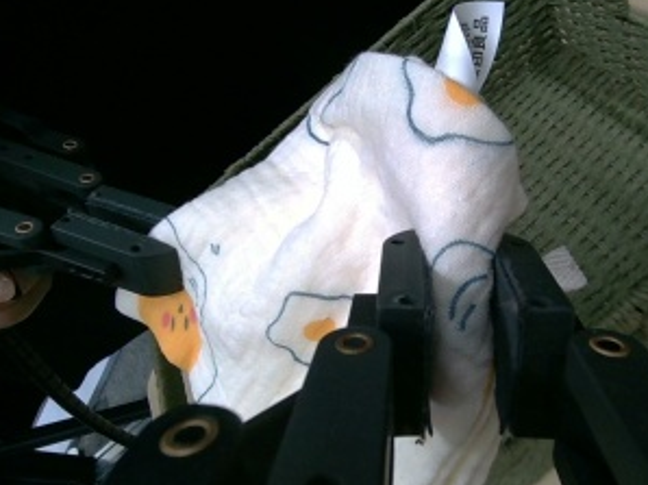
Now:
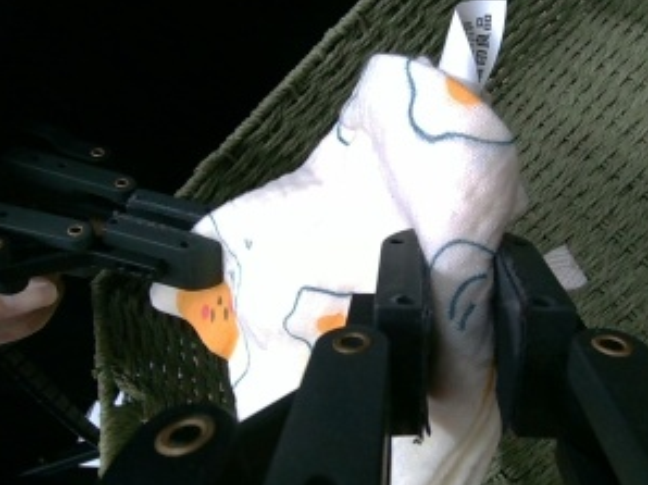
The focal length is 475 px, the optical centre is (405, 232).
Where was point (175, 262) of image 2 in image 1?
moved
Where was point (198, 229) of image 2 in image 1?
moved
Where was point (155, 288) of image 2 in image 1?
moved
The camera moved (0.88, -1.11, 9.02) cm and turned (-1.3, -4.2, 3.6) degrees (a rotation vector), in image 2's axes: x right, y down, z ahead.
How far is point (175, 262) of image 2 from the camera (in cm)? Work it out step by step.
In image 1: it moved, so can't triangulate
Estimated depth: about 16.9 cm
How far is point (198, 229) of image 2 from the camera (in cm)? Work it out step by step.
In image 1: it moved, so can't triangulate
Estimated depth: about 17.4 cm
